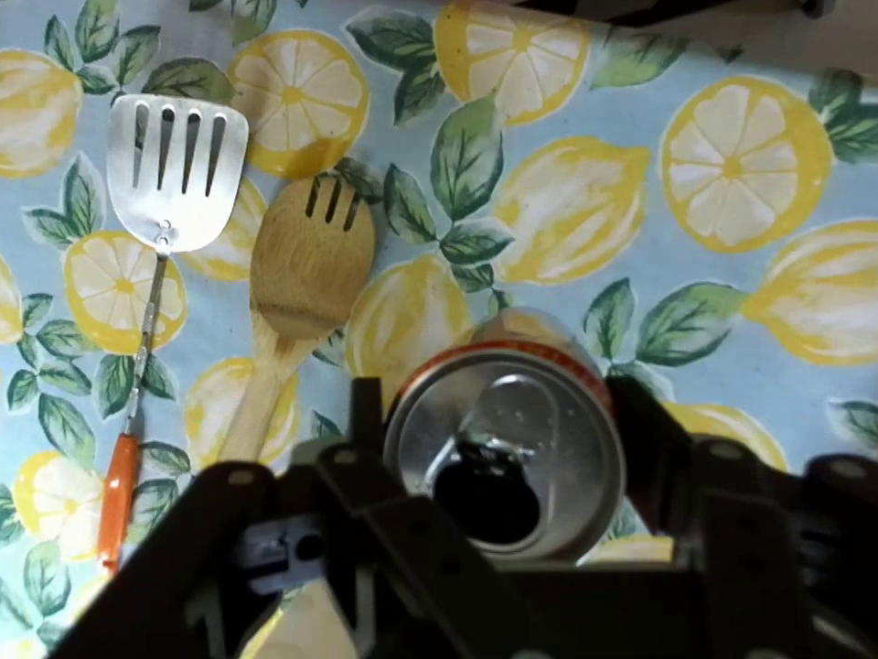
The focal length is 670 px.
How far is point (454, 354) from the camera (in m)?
0.15
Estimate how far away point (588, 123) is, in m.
0.33
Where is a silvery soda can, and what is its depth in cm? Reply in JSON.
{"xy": [502, 447], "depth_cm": 15.1}
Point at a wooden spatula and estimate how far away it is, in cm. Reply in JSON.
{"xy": [315, 236], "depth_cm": 35.9}
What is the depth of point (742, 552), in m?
0.09
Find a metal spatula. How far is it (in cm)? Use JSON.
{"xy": [176, 138], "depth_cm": 34.5}
